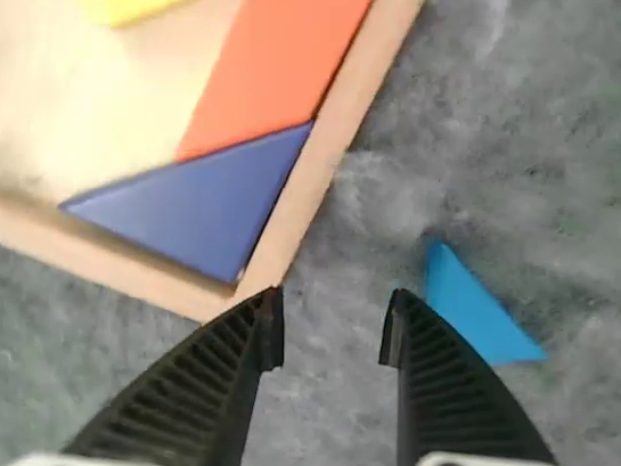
### Quick one: depth of the light blue triangle at 471,309 (meters)? Just the number.
0.140

### Camera-to-spot at pixel 367,233 range (meters)? Just the number.
0.141

### distance camera the spot at pixel 406,131
(in meters) Just the number.
0.134

